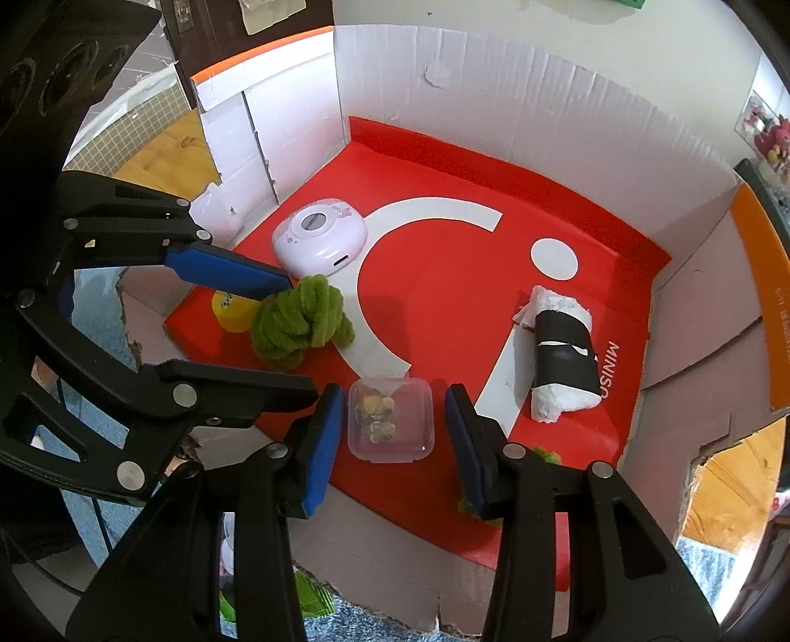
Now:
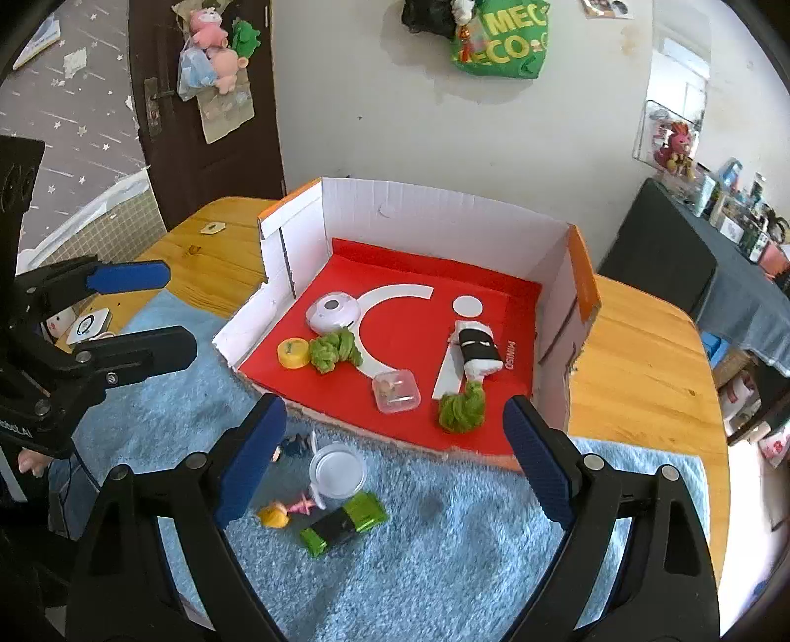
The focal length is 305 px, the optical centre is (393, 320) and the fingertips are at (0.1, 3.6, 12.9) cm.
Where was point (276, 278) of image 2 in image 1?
[238, 174]
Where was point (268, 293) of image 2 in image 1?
[223, 197]
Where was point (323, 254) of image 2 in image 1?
[334, 139]
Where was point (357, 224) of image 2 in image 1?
[388, 96]
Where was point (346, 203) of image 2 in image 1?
[372, 61]
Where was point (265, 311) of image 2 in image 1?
[218, 224]
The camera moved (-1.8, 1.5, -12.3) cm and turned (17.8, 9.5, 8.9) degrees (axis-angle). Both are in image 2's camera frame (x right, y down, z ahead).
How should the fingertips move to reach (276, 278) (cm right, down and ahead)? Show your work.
In image 1: (238, 174)
Lens distortion: too large to triangulate
Estimated depth ≈ 28.3 cm
Right of the camera ≈ -11.6 cm
Down from the camera ≈ -4.1 cm
From the fingertips = (right, down, depth) − fingertips = (-11.6, -4.1, 28.3) − (0.1, 3.6, 12.9) = (-11.7, -7.7, 15.4) cm
Between the fingers? no
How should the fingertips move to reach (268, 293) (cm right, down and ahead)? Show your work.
In image 1: (223, 197)
Lens distortion: too large to triangulate
Estimated depth ≈ 27.7 cm
Right of the camera ≈ -12.1 cm
Down from the camera ≈ -2.6 cm
From the fingertips = (right, down, depth) − fingertips = (-12.1, -2.6, 27.7) − (0.1, 3.6, 12.9) = (-12.2, -6.2, 14.8) cm
Between the fingers? no
